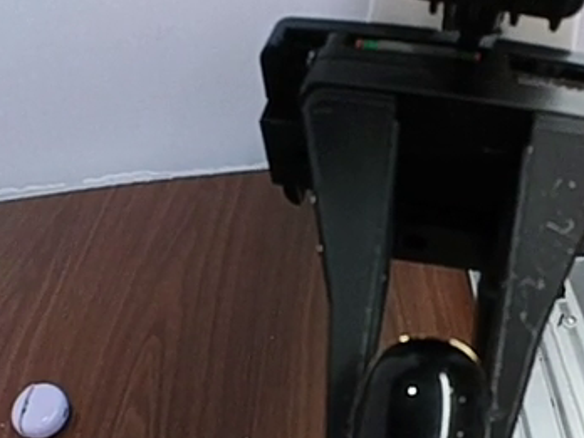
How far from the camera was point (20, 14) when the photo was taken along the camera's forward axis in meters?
0.64

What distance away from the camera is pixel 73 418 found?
423 millimetres

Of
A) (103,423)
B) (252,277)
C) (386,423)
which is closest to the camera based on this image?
(386,423)

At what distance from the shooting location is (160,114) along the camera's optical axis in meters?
0.71

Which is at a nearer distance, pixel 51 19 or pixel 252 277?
pixel 252 277

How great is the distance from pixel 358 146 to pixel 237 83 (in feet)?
1.93

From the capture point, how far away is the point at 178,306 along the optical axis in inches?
20.08

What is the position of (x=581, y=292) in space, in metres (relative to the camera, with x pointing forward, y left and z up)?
(0.439, -0.249, -0.061)

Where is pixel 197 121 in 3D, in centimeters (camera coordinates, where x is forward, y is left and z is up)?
(71.2, 12.2, 12.4)

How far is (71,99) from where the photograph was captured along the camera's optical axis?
70.4cm

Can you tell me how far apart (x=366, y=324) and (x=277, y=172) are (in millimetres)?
68

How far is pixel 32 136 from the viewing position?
742mm

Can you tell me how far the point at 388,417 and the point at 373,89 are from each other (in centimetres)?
6.8

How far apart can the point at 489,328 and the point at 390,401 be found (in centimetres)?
2.9

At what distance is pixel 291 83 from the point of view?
0.14 metres

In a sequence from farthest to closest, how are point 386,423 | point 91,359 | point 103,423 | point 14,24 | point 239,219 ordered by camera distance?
point 14,24 > point 239,219 > point 91,359 > point 103,423 > point 386,423

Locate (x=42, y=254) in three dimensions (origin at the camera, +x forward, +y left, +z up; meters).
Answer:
(0.613, 0.288, -0.035)

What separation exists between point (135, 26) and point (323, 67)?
23.16 inches

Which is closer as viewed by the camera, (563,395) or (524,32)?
(524,32)

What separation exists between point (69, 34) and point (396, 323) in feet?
1.72

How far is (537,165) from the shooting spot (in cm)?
10.5

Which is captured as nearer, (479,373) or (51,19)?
(479,373)

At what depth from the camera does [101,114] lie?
71.6cm
